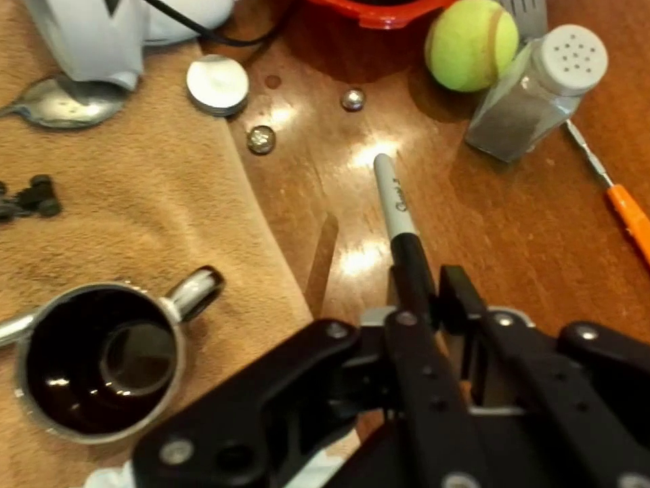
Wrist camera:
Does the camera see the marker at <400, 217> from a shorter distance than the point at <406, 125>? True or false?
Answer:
True.
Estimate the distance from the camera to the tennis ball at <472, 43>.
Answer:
33.1 cm.
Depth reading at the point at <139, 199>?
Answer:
33.0 cm.
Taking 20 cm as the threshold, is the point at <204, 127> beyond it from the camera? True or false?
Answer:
True.
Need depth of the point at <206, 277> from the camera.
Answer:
24.9 cm.
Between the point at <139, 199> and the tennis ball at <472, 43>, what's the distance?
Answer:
24.4 cm.
